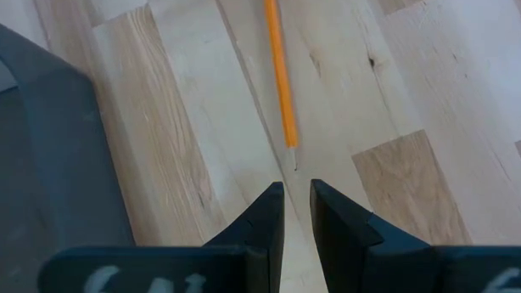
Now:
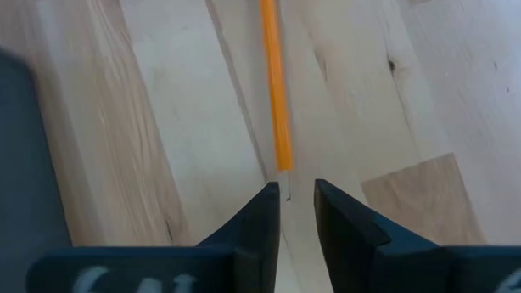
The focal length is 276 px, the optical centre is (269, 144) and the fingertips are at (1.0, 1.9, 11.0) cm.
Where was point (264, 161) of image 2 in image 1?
[274, 146]
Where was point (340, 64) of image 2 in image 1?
[331, 62]
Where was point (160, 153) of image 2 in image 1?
[193, 141]
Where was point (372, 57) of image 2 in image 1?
[355, 56]
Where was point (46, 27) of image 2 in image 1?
[100, 46]
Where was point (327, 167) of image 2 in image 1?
[325, 145]
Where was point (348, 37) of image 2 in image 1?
[336, 41]
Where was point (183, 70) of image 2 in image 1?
[207, 74]
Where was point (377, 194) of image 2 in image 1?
[365, 165]
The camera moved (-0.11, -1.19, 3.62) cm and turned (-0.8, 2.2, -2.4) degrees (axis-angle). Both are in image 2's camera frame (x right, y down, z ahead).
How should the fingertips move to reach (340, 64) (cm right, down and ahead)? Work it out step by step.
Match in image 1: (331, 62)
Lens distortion: small
Without the rotation = (331, 62) rotated by (0.8, -2.2, 2.4) degrees = (324, 61)
Shift in x = 324 - 340 = -16 px
Pixels from centre = 324 - 269 = 55 px
Depth = (focal length × move right - pixels from centre × move ahead) / shift = (276 × (-0.11) - 55 × 3.62) / (-16) = (-30.36 - 199.1) / (-16) = -229.46 / (-16) = 14.3 cm
Right of the camera = (x - centre x) × depth / focal length = (340 - 269) × 14.3 / 276 = 3.7 cm
Down from the camera = (y - centre y) × depth / focal length = (64 - 144) × 14.3 / 276 = -4.1 cm
From the fingertips = (right, down, depth) - fingertips = (3.7, -4.1, 14.3) - (1.0, 1.9, 11.0) = (2.7, -6.0, 3.3) cm
Between the fingers? no
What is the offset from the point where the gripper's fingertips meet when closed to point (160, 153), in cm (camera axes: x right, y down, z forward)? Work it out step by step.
Match in image 1: (193, 141)
Lens distortion: small
Without the rotation = (193, 141) rotated by (0.8, -2.2, 2.4) degrees = (182, 134)
Shift in x = 182 - 160 = 22 px
Pixels from centre = 182 - 269 = -87 px
Depth = (focal length × move right - pixels from centre × move ahead) / shift = (276 × (-0.11) - (-87) × 3.62) / 22 = (-30.36 - (-314.94)) / 22 = 284.58 / 22 = 12.9 cm
Right of the camera = (x - centre x) × depth / focal length = (160 - 269) × 12.9 / 276 = -5.1 cm
Down from the camera = (y - centre y) × depth / focal length = (153 - 144) × 12.9 / 276 = 0.4 cm
From the fingertips = (right, down, depth) - fingertips = (-5.1, 0.4, 12.9) - (1.0, 1.9, 11.0) = (-6.1, -1.5, 1.9) cm
Between the fingers? no
